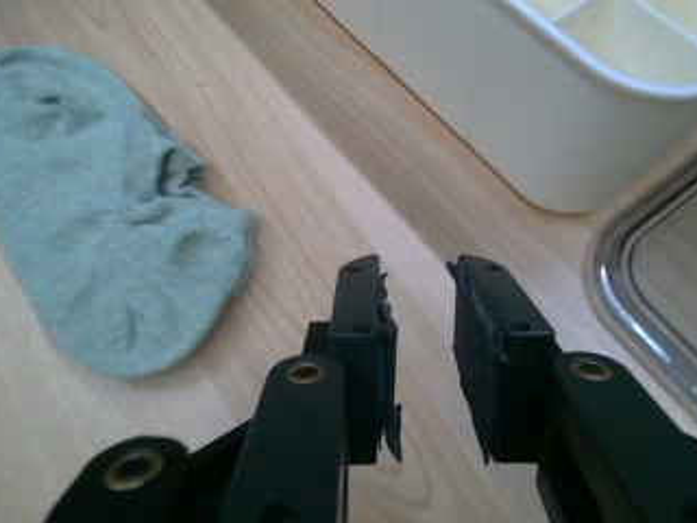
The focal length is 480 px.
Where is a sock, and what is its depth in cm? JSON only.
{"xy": [96, 205], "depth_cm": 19.1}
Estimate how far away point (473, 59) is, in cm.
16.2
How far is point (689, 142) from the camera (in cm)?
20.5
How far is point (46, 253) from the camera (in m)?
0.184
